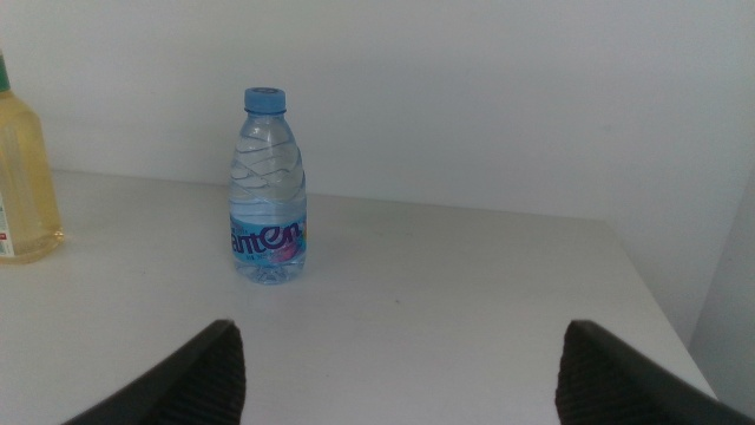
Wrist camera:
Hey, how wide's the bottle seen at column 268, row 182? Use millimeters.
Looks like 64 millimeters.

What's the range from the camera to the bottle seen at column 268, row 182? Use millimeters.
I'd estimate 444 millimeters.

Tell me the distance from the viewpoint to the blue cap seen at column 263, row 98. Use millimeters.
429 millimeters or so.

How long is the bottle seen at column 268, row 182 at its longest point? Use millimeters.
Around 171 millimeters long.

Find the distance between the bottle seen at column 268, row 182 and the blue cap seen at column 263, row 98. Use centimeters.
They're about 6.8 centimeters apart.

